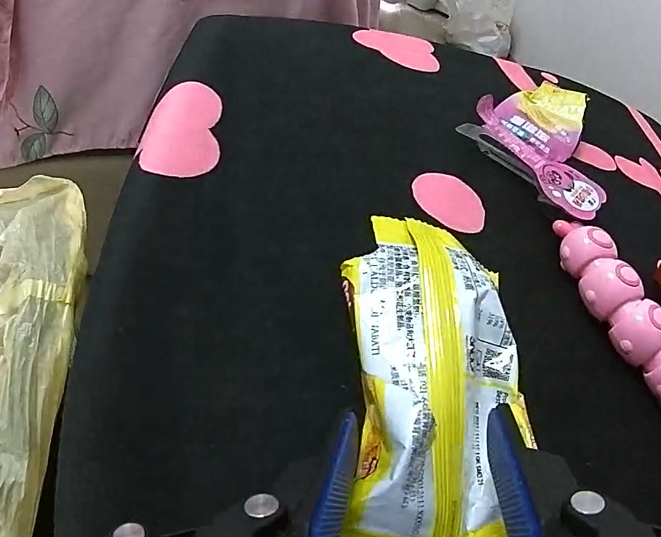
- How far is the black tabletop at (250, 286) to the crinkled yellow-and-silver snack wrapper at (432, 359)?
- 7.0 centimeters.
- depth from camera for the surface at (357, 167)
- 21.7 centimeters.
- How far is the black tabletop at (250, 286) from me, looking through this camera?
- 16.1 centimeters.
- How far back from the lens is the crinkled yellow-and-silver snack wrapper at (432, 359)?
- 12.9 centimeters.
